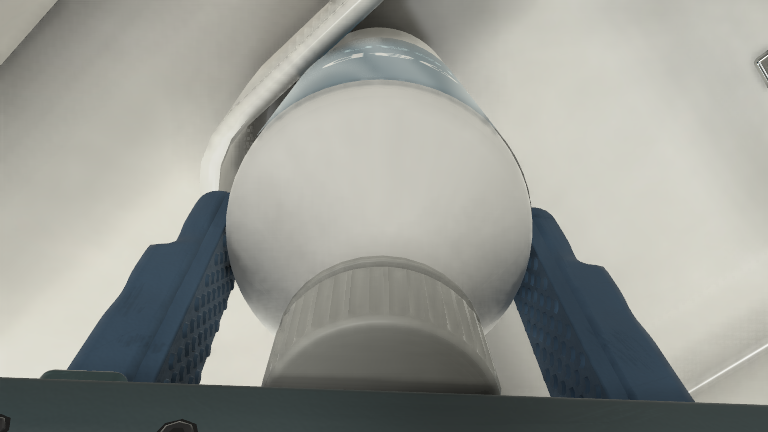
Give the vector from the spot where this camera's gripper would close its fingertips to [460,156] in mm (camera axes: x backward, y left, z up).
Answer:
(44, -17, 16)

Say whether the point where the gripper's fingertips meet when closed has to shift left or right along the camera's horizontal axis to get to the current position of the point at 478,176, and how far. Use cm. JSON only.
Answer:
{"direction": "right", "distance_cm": 2.1}

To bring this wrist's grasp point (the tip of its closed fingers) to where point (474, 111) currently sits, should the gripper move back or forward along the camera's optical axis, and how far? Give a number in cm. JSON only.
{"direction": "back", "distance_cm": 2.9}

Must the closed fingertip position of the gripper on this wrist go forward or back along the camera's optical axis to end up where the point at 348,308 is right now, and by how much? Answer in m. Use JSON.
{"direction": "back", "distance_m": 0.085}

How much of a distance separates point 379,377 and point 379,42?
14.7 centimetres

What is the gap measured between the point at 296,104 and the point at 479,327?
67 millimetres

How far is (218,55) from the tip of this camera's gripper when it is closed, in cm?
17.8

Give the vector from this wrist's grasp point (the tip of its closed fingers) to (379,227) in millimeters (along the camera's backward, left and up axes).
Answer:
(59, -1, 2)

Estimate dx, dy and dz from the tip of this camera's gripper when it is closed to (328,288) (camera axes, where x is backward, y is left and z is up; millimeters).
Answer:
(76, 6, -6)

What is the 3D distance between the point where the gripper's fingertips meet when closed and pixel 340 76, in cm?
4.4

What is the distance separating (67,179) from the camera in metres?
0.32

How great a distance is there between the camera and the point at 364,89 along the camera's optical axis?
0.414ft

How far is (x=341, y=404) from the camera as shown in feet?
0.24

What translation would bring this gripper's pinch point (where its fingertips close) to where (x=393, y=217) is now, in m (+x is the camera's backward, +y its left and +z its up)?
(0.057, -0.004, 0.004)

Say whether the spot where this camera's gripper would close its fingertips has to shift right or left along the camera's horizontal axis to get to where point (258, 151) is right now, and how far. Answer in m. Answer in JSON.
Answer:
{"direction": "left", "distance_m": 0.025}

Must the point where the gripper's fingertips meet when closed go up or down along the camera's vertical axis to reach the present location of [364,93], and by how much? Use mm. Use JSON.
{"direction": "up", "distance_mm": 30}

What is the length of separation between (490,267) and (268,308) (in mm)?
45

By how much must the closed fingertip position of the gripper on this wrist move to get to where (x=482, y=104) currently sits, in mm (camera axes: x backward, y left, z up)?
(-143, -52, 61)

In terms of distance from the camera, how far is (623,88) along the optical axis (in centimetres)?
30.6

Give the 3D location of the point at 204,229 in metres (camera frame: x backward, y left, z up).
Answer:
(-0.137, 0.041, -0.003)
